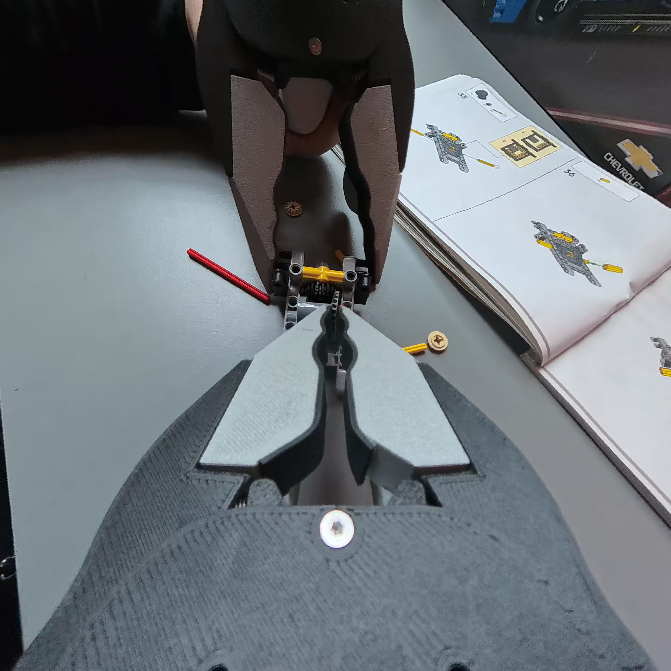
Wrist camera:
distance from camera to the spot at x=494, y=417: 16.5 centimetres
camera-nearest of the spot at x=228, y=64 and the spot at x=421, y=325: the spot at x=228, y=64
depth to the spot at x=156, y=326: 16.5 centimetres
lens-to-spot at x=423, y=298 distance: 19.2 centimetres
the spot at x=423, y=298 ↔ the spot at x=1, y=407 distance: 24.1 centimetres
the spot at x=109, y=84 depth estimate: 19.8 centimetres
